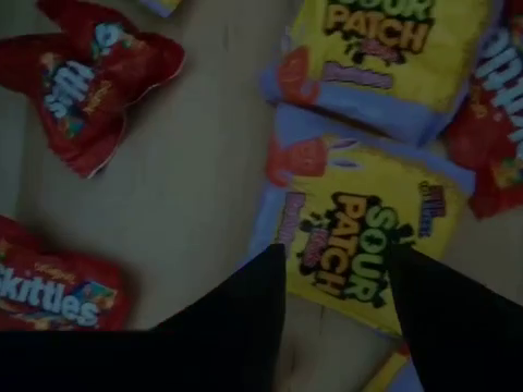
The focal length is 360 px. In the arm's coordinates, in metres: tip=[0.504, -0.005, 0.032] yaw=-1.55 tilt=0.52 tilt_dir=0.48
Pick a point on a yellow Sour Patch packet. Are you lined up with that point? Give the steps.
Yellow Sour Patch packet: pixel (365, 235)
Where the gripper would land: (349, 254)
Error right in the image ≈ 0.006 m
Error up in the image ≈ 0.007 m
Image right, in the arm's axes = (cos(yaw), sin(yaw)) = (cos(-1.55), sin(-1.55)) = (0.021, -1.000)
Image up, in the arm's axes = (-sin(yaw), cos(yaw)) = (1.000, 0.021)
Move = error right * image right + error up * image up = 0.006 * (0.021, -1.000) + 0.007 * (1.000, 0.021) = (0.007, -0.006) m
New position = tip + move = (0.504, -0.005) + (0.007, -0.006) = (0.511, -0.011) m
Distance to move = sqrt(0.007^2 + (-0.006)^2) = 0.009 m
Lined up (within 0.02 m)? 0.009 < 0.02, so yes
